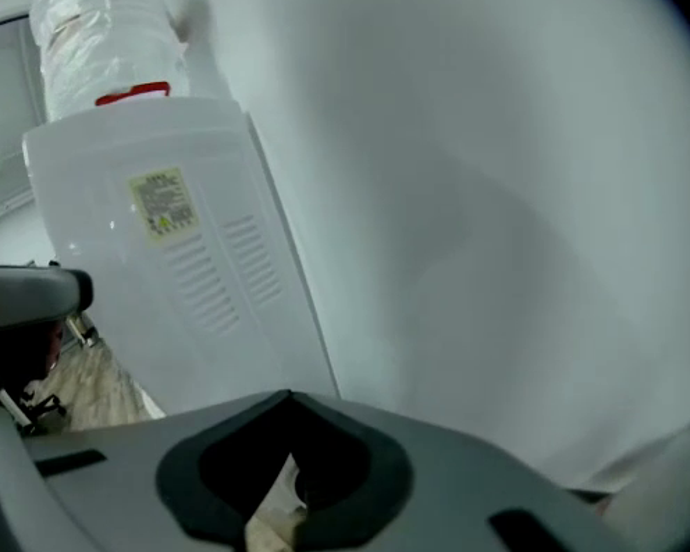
Q1. Give me the depth of the point at <118, 177>.
a: 7.6 inches
b: 4.8 inches
A1. b

Q2. i need the depth for the dispenser at <181, 256>
a: 15.5 inches
b: 7.3 inches
c: 10.6 inches
A2. b

Q3. Report the depth value at the point at <405, 231>.
a: 5.5 inches
b: 8.6 inches
A3. b

Q4. What is the depth value of the point at <207, 235>?
a: 8.3 inches
b: 5.9 inches
A4. a

Q5. Determine whether the point at <366, 212> is located at a distance greater than 4 inches from the camera.
a: No
b: Yes
A5. b

